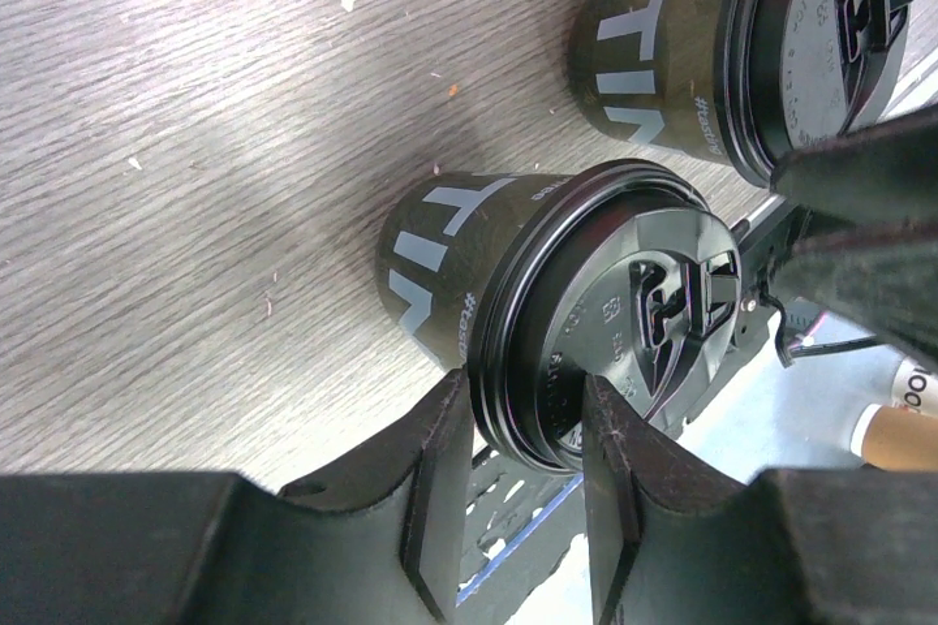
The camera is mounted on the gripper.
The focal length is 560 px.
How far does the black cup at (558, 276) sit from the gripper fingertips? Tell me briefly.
Approximately 0.036 meters.
